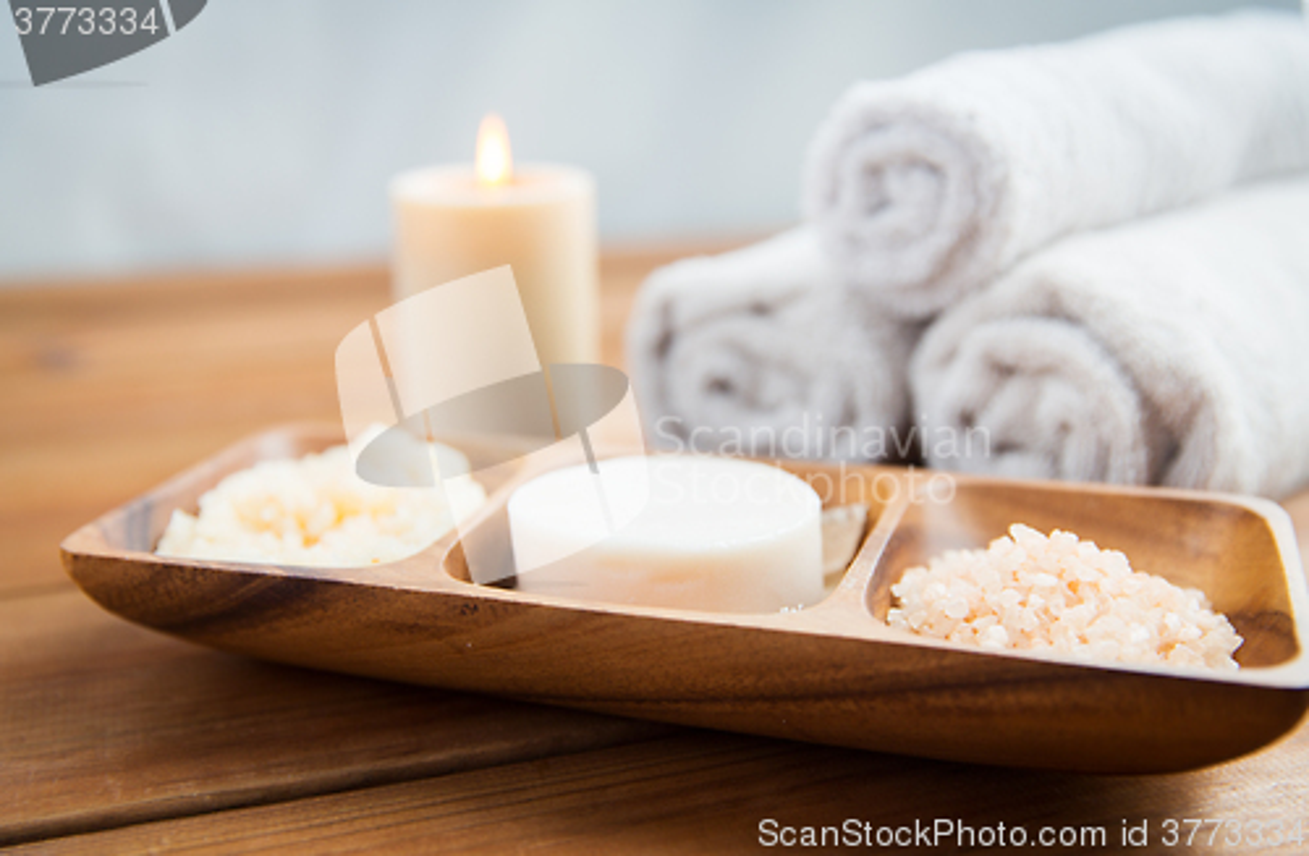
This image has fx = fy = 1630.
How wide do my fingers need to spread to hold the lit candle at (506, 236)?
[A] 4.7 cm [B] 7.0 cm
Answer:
B
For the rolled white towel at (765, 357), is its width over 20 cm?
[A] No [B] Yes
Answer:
A
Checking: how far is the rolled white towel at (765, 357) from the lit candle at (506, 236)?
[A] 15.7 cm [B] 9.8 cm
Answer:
B
